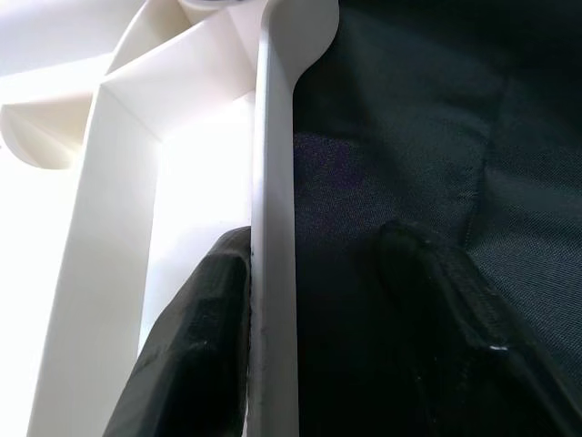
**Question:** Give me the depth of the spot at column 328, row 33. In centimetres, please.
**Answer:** Somewhere near 12.8 cm.

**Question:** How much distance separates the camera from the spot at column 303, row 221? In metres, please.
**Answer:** Around 0.113 m.

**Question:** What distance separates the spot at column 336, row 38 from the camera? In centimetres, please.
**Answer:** That's 13.5 cm.

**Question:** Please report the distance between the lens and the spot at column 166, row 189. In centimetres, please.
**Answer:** About 14.0 cm.

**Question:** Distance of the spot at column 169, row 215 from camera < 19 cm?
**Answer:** Yes.

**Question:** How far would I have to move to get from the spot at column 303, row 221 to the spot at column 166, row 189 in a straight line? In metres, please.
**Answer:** Around 0.059 m, point to point.

